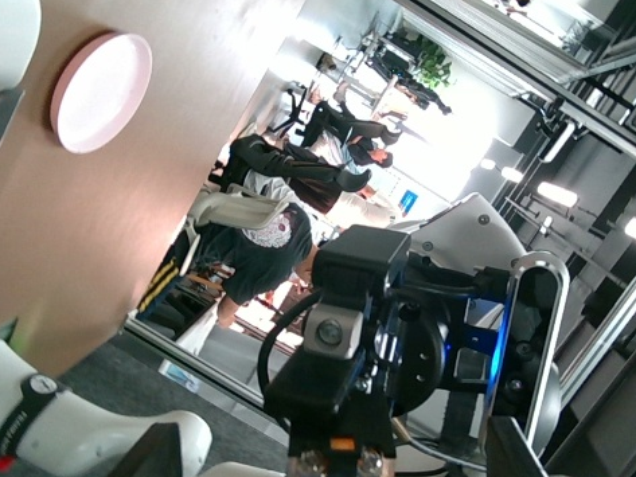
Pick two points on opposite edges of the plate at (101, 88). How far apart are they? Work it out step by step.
True span ≈ 18.3 cm
Opposite edges: (70, 149), (128, 34)
Span in pixels = √((128 − 70)² + (149 − 34)²) = 129 px
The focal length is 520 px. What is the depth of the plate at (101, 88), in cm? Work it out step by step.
Depth = focal length × true span ÷ span in pixels = 520 × 18.3 ÷ 129 = 73.8 cm
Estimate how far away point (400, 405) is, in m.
0.329
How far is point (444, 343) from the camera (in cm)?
33.7
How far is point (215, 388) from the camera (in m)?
1.571
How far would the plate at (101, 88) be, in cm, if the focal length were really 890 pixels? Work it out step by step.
Depth = focal length × true span ÷ span in pixels = 890 × 18.3 ÷ 129 = 126.3 cm
